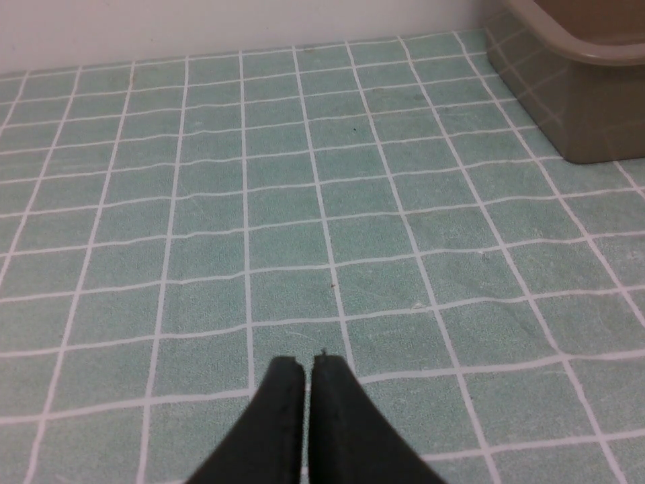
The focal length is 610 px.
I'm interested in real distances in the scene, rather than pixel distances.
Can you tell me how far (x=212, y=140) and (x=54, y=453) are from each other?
250 mm

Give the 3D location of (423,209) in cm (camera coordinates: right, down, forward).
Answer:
(6.1, -2.0, 37.3)

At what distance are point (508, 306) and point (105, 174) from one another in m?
0.272

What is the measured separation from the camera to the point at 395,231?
0.357 m

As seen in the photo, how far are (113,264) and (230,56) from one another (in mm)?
276

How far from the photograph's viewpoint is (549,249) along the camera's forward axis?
1.130ft

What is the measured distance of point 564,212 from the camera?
370 millimetres

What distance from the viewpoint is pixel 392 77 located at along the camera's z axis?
1.658 feet

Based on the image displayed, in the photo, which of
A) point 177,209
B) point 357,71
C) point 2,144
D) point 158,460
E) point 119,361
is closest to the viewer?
point 158,460

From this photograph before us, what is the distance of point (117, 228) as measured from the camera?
1.194 ft

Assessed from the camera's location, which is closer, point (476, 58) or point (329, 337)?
point (329, 337)

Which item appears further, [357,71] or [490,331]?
[357,71]

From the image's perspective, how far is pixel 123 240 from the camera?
0.355 metres

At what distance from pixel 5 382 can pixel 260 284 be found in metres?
0.132

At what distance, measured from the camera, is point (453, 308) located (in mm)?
312

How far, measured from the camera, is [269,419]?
0.291ft

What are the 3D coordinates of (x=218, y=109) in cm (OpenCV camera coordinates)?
(-8.1, -10.3, 47.3)

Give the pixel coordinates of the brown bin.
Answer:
(613, 88)
